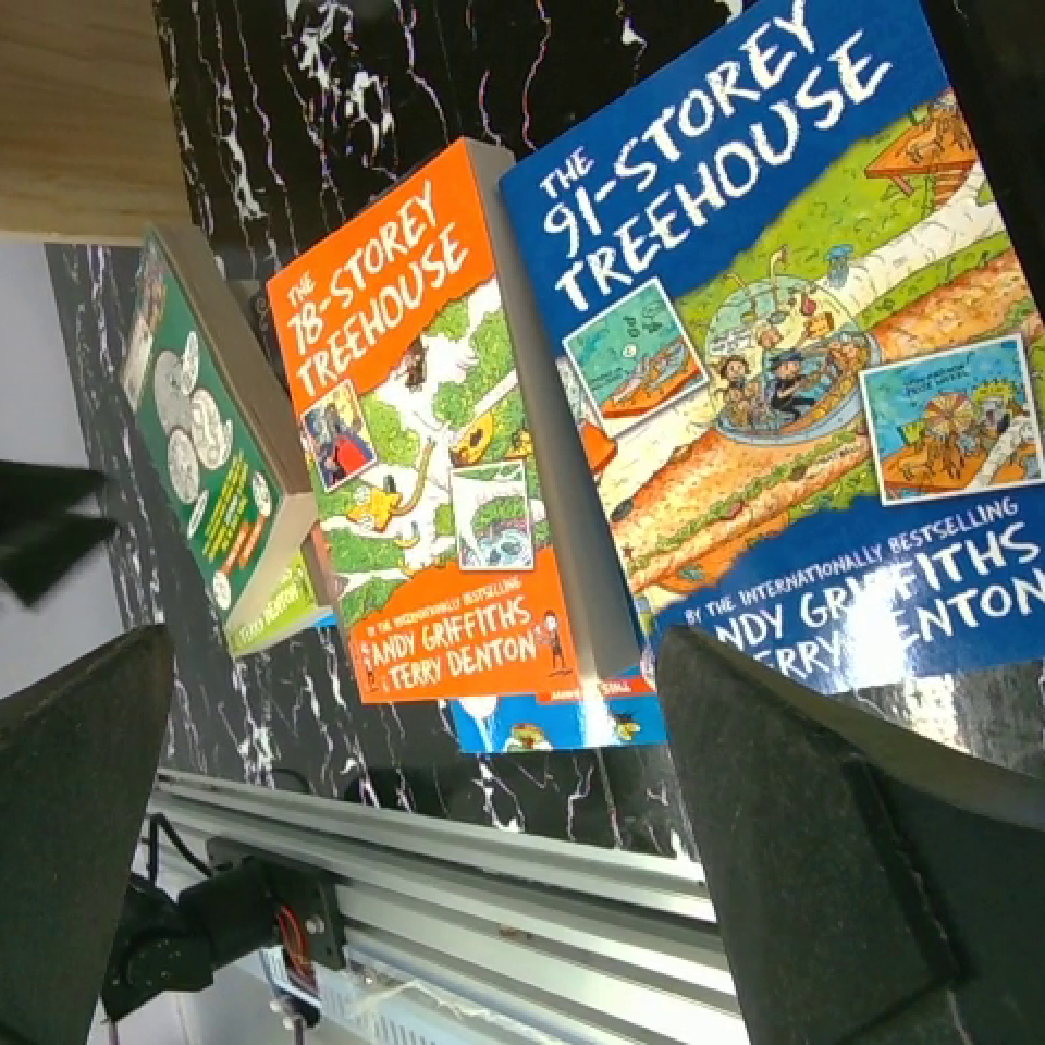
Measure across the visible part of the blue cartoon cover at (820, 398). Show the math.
Physical span ≈ 19.1 cm
Endpoints: (703, 44), (913, 676)
Span in the image = √((913 - 703)² + (676 - 44)²) = 666 px
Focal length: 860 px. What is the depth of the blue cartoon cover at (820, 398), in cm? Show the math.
Depth = focal length × physical span / span in the image = 860 × 19.1 / 666 = 24.7 cm
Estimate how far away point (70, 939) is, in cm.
10.6
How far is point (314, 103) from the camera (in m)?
0.463
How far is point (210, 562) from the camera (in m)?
0.498
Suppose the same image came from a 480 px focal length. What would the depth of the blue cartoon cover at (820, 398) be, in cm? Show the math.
Depth = focal length × physical span / span in the image = 480 × 19.1 / 666 = 13.8 cm
